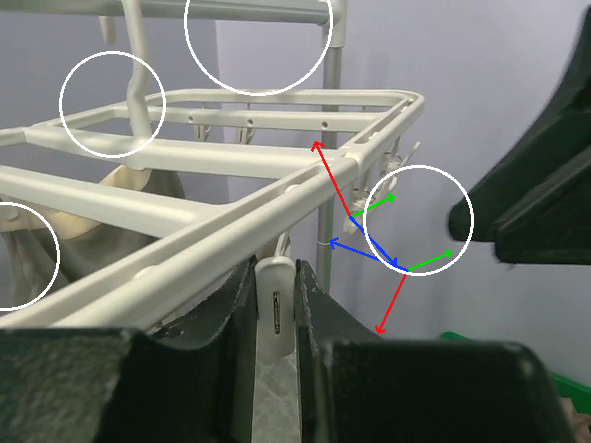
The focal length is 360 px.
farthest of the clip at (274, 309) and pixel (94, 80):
pixel (94, 80)
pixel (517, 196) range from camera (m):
0.14
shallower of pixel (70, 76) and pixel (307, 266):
pixel (307, 266)
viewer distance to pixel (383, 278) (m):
0.66
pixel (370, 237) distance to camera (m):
0.64
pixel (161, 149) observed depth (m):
0.23
